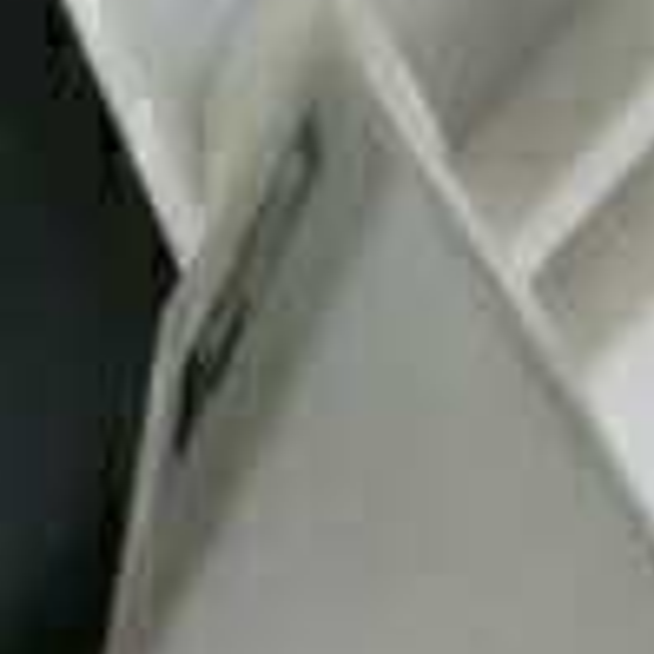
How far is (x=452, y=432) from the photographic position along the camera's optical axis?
0.067 metres

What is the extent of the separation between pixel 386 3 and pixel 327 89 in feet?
0.201

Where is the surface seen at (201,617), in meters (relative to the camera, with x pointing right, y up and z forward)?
(-0.008, -0.011, 0.067)

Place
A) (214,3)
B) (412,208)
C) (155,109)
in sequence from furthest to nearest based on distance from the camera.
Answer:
1. (214,3)
2. (155,109)
3. (412,208)

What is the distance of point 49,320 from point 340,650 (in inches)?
4.05

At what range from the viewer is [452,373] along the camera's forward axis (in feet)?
0.218

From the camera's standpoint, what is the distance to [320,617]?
68 millimetres

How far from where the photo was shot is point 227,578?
0.220 feet

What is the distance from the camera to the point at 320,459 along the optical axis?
6.6 cm

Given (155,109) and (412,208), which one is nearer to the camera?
(412,208)

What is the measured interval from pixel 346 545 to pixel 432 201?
1.4 cm

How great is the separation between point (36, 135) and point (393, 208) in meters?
0.102

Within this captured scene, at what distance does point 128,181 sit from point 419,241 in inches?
3.93

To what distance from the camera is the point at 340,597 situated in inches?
2.67

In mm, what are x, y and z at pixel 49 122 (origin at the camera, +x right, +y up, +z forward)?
(-42, 17, 154)

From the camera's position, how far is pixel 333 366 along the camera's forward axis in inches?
2.59

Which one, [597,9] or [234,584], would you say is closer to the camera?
[234,584]

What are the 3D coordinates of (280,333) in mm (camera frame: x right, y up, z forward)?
(-3, 0, 74)

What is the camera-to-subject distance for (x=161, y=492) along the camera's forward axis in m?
0.087

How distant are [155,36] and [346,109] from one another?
2.78 inches

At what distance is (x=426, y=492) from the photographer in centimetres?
6.7

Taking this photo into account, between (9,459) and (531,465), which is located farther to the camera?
(9,459)

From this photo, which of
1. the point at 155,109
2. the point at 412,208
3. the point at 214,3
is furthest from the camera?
the point at 214,3
